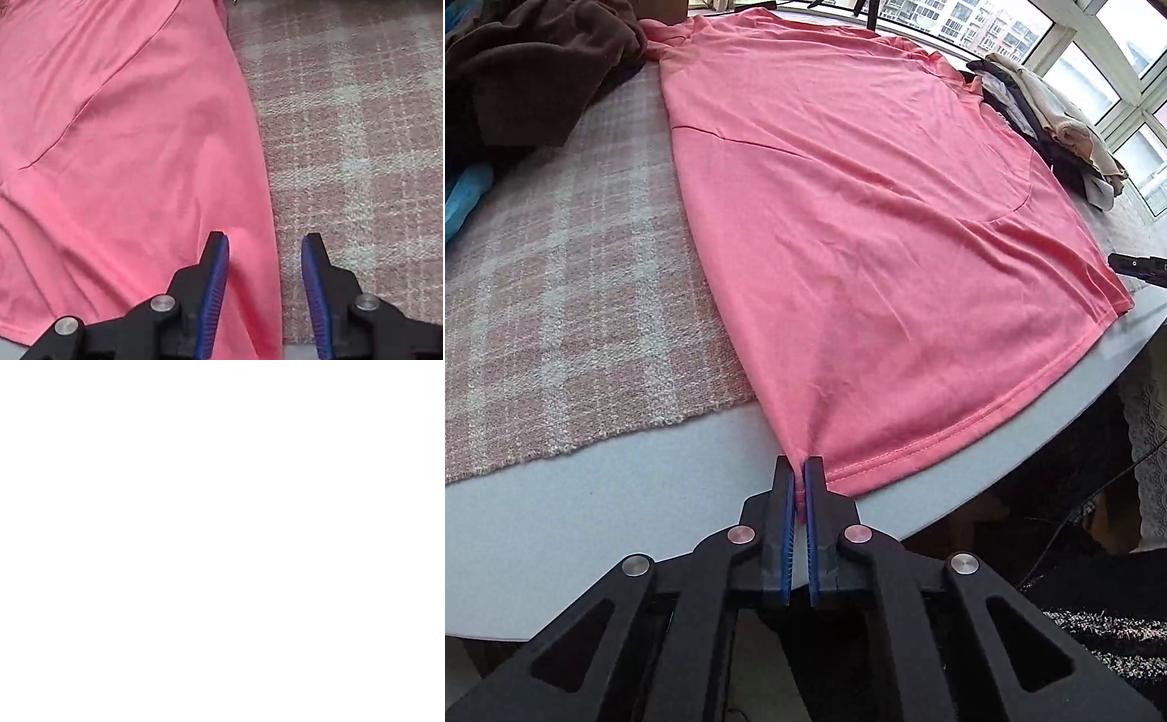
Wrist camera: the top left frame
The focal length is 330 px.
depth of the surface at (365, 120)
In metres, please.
About 0.142 metres from the camera.
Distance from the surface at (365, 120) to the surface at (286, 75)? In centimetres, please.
It's about 5.0 centimetres.
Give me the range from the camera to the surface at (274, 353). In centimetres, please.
The surface at (274, 353) sits about 12.8 centimetres away.
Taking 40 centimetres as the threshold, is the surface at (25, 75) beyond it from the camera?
no
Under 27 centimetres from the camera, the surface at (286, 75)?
yes
